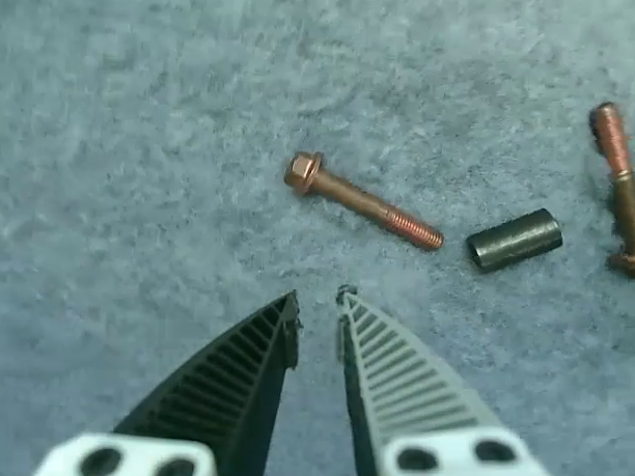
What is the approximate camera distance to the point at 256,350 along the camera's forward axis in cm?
10.8

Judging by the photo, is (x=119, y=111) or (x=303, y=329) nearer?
(x=119, y=111)

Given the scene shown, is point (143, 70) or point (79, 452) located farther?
point (143, 70)

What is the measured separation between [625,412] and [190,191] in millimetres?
246

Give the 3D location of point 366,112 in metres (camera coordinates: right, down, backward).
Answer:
(0.020, -0.051, -0.192)

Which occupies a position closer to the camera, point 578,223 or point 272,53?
point 272,53

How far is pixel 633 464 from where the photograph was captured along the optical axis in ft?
0.84

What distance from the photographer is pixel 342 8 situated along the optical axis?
179 mm

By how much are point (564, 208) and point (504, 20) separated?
83 mm

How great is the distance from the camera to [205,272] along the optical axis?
0.704 ft

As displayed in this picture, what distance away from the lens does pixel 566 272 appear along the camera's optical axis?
21.7 centimetres

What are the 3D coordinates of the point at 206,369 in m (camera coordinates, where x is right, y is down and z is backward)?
(-0.024, 0.028, -0.101)

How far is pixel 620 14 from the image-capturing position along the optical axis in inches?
7.12

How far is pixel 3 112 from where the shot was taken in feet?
0.62

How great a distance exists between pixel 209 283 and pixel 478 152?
0.435 feet

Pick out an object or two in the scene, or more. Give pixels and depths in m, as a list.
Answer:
- loose black sleeve [515,240]: 0.200 m
- loose copper bolt [359,201]: 0.201 m

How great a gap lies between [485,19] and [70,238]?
0.642 ft

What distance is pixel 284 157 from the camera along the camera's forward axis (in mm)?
197
